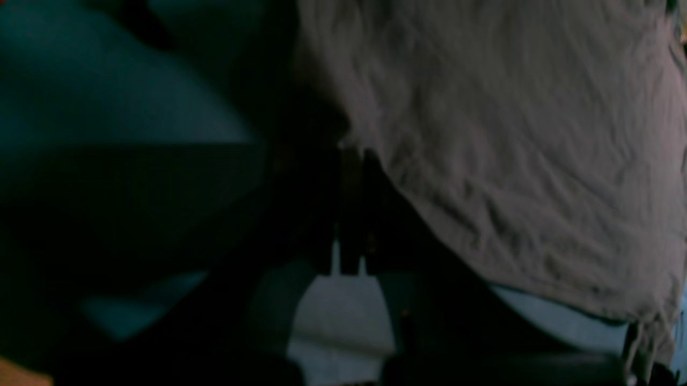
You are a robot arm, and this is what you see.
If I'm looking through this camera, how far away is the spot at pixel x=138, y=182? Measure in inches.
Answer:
~4 in
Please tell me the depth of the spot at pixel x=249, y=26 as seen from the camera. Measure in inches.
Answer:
~4 in
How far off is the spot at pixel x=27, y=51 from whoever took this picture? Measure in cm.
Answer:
~8 cm
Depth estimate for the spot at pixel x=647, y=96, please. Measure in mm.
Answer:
~305 mm
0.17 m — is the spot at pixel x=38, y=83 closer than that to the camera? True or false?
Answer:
true
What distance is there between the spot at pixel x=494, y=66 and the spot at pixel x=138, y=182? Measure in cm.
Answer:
~20 cm
